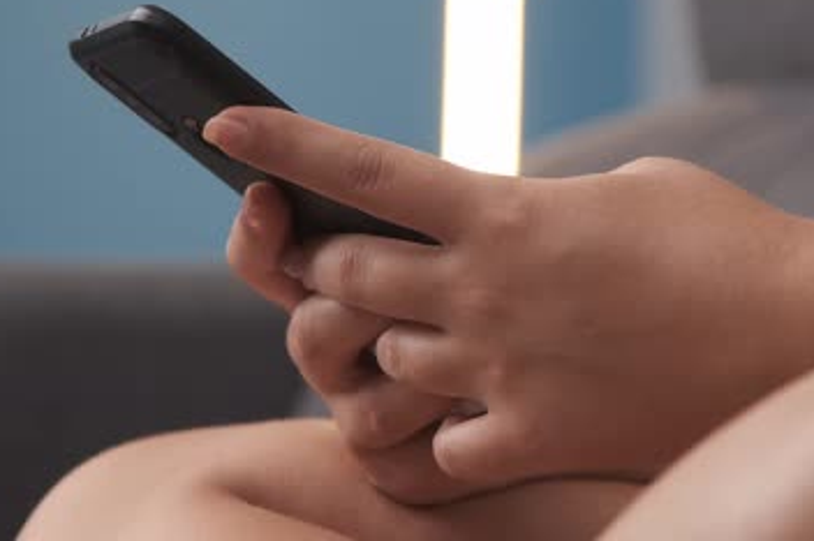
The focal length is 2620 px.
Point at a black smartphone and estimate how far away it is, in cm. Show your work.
Location: (193, 98)
Edge pixels: (95, 24), (428, 241)
Span in the image = sqrt((428 - 95)^2 + (241 - 24)^2) = 397 px
Physical span ≈ 12.0 cm
Distance from the camera = focal length * physical span / span in the image = 2620 * 12.0 / 397 = 79.2 cm
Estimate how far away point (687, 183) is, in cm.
78.6
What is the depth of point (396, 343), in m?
0.808
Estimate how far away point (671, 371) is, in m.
0.763
